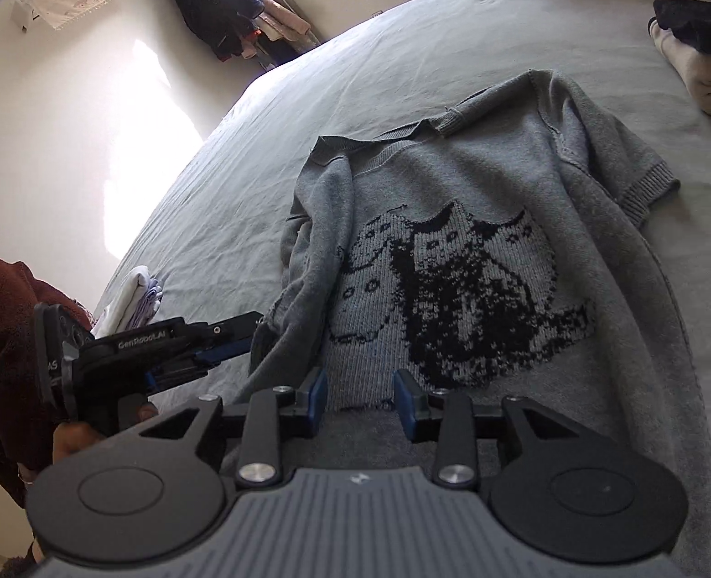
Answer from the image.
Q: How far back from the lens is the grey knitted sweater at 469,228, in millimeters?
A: It's 224 mm away.
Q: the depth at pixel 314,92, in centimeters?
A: Looks like 72.4 cm.
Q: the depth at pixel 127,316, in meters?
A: Estimated at 0.495 m.
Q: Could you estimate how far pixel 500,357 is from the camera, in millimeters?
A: It's 164 mm away.
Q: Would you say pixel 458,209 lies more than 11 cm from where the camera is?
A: yes
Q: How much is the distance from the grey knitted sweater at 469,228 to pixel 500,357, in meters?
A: About 0.099 m apart.
